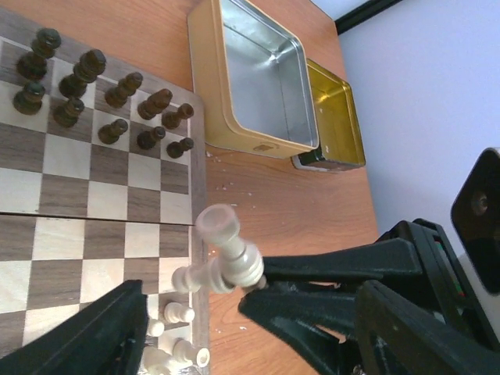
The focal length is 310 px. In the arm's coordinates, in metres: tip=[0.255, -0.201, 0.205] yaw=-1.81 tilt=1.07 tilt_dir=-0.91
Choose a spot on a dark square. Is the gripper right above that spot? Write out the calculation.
Dark square: pixel (55, 279)
Spot straight below the gripper: (63, 295)
Error right in the picture ≈ -0.008 m
Error up in the picture ≈ 0.010 m
Picture right, in the arm's axes = (cos(yaw), sin(yaw)) = (cos(-1.81), sin(-1.81)) = (-0.237, -0.972)
Picture up, in the arm's axes = (-sin(yaw), cos(yaw)) = (0.972, -0.237)
Move = error right × picture right + error up × picture up = -0.008 × (-0.237, -0.972) + 0.010 × (0.972, -0.237) = (0.012, 0.005) m
Target = tip + move = (0.255, -0.201) + (0.012, 0.005) = (0.267, -0.196) m
Length of the move = √(0.012² + 0.005²) = 0.013 m
Lined up (within 0.02 m)? 0.013 < 0.02, so yes
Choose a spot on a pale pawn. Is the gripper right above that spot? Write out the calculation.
Pale pawn: pixel (176, 312)
Spot straight below the gripper: (63, 295)
Error right in the picture ≈ 0.081 m
Error up in the picture ≈ -0.013 m
Picture right, in the arm's axes = (cos(yaw), sin(yaw)) = (cos(-1.81), sin(-1.81)) = (-0.237, -0.972)
Picture up, in the arm's axes = (-sin(yaw), cos(yaw)) = (0.972, -0.237)
Move = error right × picture right + error up × picture up = 0.081 × (-0.237, -0.972) + (-0.013) × (0.972, -0.237) = (-0.032, -0.076) m
Target = tip + move = (0.255, -0.201) + (-0.032, -0.076) = (0.223, -0.277) m
Length of the move = √((-0.032)² + (-0.076)²) = 0.082 m
Lined up (within 0.02 m)? 0.082 ≥ 0.02, so no
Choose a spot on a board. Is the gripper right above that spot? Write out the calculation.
Board: pixel (98, 215)
Spot straight below the gripper: (63, 295)
Error right in the picture ≈ 0.013 m
Error up in the picture ≈ 0.057 m
Picture right, in the arm's axes = (cos(yaw), sin(yaw)) = (cos(-1.81), sin(-1.81)) = (-0.237, -0.972)
Picture up, in the arm's axes = (-sin(yaw), cos(yaw)) = (0.972, -0.237)
Move = error right × picture right + error up × picture up = 0.013 × (-0.237, -0.972) + 0.057 × (0.972, -0.237) = (0.052, -0.026) m
Target = tip + move = (0.255, -0.201) + (0.052, -0.026) = (0.307, -0.227) m
Length of the move = √(0.052² + (-0.026)²) = 0.058 m
Lined up (within 0.02 m)? 0.058 ≥ 0.02, so no
